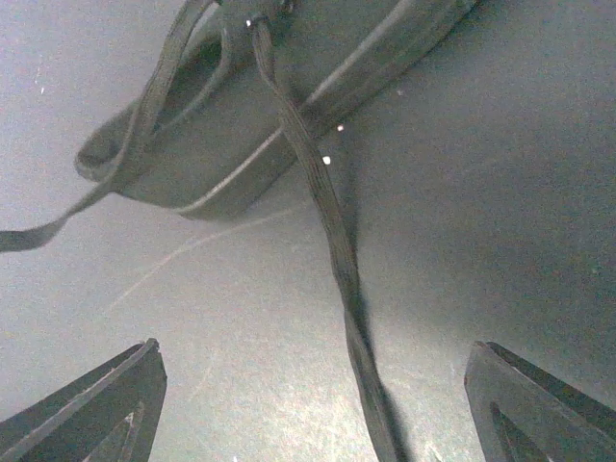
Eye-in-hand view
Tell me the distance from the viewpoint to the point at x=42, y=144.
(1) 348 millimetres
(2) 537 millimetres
1

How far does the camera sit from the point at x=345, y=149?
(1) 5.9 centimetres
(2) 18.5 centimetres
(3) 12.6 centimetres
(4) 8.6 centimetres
2

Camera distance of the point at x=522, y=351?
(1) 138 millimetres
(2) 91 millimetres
1

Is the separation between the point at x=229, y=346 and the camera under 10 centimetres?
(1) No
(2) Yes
1

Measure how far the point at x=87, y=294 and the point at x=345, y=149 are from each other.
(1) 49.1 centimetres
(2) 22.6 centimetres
2

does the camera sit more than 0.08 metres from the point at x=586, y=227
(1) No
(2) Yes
2

